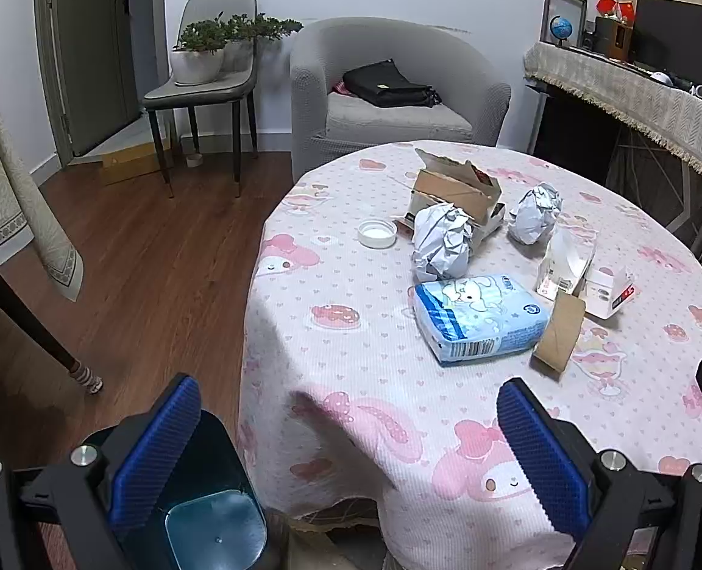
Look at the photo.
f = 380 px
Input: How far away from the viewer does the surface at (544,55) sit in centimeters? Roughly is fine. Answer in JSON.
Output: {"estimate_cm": 127}
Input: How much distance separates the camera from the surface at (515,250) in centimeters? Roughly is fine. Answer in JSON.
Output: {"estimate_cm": 30}
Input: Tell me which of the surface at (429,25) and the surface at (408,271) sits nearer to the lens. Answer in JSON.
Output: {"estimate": "surface at (408,271)"}
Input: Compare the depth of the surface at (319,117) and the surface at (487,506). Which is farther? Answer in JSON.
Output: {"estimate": "surface at (319,117)"}
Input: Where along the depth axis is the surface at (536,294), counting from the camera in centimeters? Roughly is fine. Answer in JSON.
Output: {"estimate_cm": 26}
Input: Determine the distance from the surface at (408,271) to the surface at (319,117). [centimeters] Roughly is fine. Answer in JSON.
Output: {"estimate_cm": 93}
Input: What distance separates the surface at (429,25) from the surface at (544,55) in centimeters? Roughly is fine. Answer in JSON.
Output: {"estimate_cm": 54}
